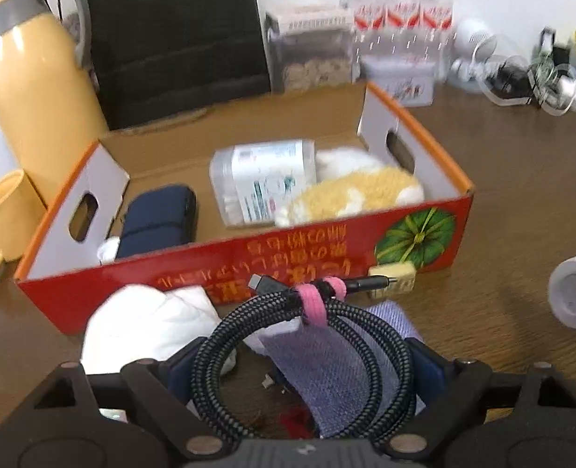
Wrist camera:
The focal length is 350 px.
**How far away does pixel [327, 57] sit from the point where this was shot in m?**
0.441 m

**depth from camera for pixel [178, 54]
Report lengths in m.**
0.433 m

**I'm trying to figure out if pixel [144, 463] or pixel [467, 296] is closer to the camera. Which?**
Pixel [144, 463]

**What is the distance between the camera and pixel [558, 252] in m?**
0.239 m

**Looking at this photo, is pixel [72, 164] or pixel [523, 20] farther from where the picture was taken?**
Pixel [523, 20]

